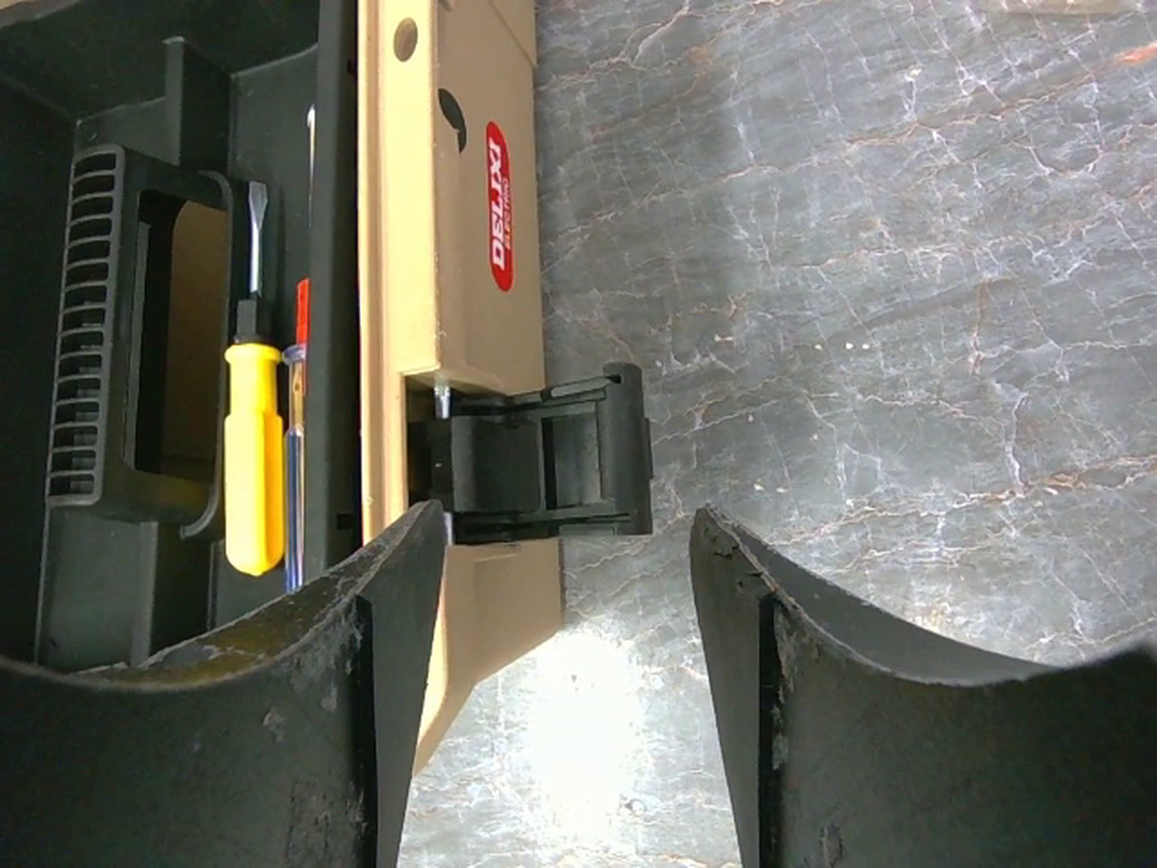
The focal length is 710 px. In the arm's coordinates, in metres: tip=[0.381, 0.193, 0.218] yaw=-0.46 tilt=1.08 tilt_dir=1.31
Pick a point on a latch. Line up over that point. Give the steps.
Latch: at (552, 462)
Spot straight below the gripper: (634, 528)
Error right in the image ≈ -0.033 m
Error up in the image ≈ 0.023 m
Image right, in the arm's axes = (cos(yaw), sin(yaw)) = (cos(-0.46), sin(-0.46)) = (0.896, -0.444)
Image up, in the arm's axes = (-sin(yaw), cos(yaw)) = (0.444, 0.896)
Move = error right * image right + error up * image up = -0.033 * (0.896, -0.444) + 0.023 * (0.444, 0.896) = (-0.019, 0.035) m
Target = tip + move = (0.381, 0.193) + (-0.019, 0.035) = (0.362, 0.228) m
Length of the move = sqrt((-0.019)^2 + 0.035^2) = 0.040 m
Lined up before moving (within 0.02 m)? 0.040 >= 0.02, so no
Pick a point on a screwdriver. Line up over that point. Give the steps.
Screwdriver: at (255, 487)
Spot straight below the gripper: (634, 528)
Error right in the image ≈ -0.137 m
Error up in the image ≈ 0.017 m
Image right, in the arm's axes = (cos(yaw), sin(yaw)) = (cos(-0.46), sin(-0.46)) = (0.896, -0.444)
Image up, in the arm's axes = (-sin(yaw), cos(yaw)) = (0.444, 0.896)
Move = error right * image right + error up * image up = -0.137 * (0.896, -0.444) + 0.017 * (0.444, 0.896) = (-0.115, 0.076) m
Target = tip + move = (0.381, 0.193) + (-0.115, 0.076) = (0.266, 0.269) m
Length of the move = sqrt((-0.115)^2 + 0.076^2) = 0.138 m
Lined up before moving (within 0.02 m)? 0.138 >= 0.02, so no
